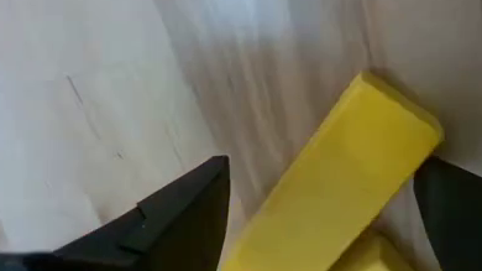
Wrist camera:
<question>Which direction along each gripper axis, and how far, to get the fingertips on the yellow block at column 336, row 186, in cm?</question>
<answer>0.4 cm right, 0.1 cm down, 0.3 cm back</answer>
